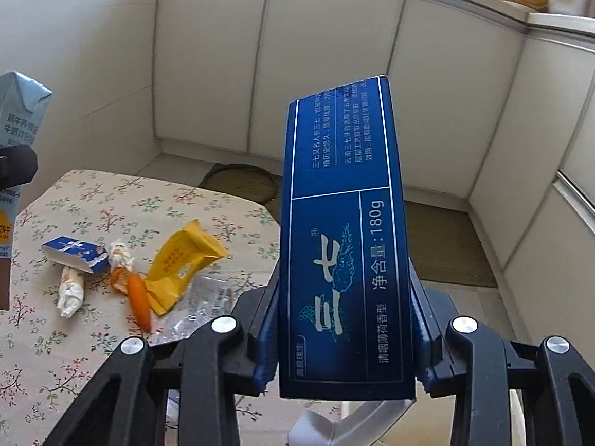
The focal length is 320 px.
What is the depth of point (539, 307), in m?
0.579
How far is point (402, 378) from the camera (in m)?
0.075
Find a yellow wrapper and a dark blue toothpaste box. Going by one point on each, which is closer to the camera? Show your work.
Yellow wrapper: at (182, 262), depth ≈ 36.6 cm
Dark blue toothpaste box: at (352, 238), depth ≈ 9.2 cm
Comparison: 9.2 < 36.6
Answer: dark blue toothpaste box
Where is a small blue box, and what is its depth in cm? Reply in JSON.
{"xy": [76, 254], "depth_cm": 29.6}
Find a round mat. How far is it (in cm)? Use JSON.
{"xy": [244, 182], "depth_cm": 106.7}
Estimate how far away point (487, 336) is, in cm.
6.9
